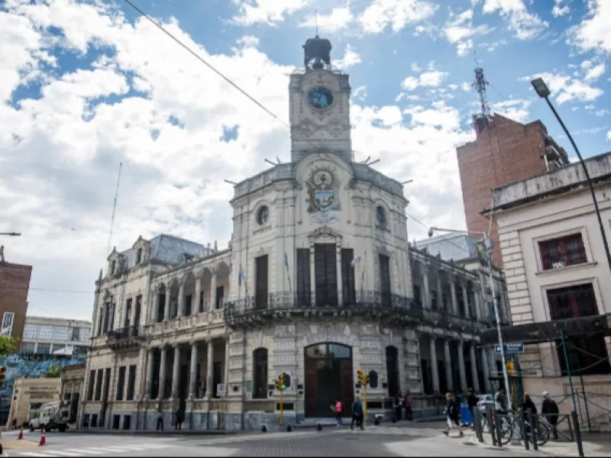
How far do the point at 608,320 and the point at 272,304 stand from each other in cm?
1763

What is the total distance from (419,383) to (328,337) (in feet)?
25.3

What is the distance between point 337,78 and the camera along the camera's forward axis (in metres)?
35.7

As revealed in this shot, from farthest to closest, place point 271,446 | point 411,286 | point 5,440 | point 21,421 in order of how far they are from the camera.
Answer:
point 21,421 > point 411,286 > point 5,440 > point 271,446

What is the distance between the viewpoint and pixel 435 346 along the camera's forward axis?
124 ft

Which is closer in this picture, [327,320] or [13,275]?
[327,320]

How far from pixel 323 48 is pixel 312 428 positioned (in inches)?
1083

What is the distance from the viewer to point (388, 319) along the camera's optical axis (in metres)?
30.0

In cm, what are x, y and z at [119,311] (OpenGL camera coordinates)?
(-1737, -767, -4512)

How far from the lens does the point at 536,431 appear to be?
14984 mm

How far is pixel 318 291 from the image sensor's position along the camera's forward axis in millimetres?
29719

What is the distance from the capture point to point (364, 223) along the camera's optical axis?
103 ft

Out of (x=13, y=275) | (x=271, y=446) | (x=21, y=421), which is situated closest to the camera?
(x=271, y=446)

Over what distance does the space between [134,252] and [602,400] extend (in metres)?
38.8

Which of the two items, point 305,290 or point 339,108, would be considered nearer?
point 305,290

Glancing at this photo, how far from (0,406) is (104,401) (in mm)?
30348

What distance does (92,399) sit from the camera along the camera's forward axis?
4506cm

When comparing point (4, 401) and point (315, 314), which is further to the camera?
point (4, 401)

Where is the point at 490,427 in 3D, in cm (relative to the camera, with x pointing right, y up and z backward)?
(606, -651, -1580)

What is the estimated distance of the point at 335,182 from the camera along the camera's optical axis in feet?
105

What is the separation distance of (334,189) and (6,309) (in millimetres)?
58181

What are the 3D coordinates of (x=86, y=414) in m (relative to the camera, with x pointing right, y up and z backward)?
(-20.27, -17.16, -44.75)

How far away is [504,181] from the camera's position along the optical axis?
5834 centimetres
